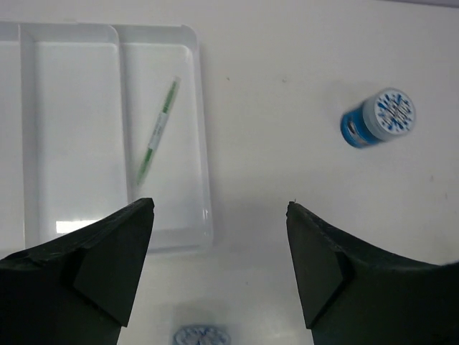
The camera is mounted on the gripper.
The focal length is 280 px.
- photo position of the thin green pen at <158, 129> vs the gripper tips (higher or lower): higher
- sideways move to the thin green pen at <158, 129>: 8.5 centimeters left
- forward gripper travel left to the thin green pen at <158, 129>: 18.4 centimeters
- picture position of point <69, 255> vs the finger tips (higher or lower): lower
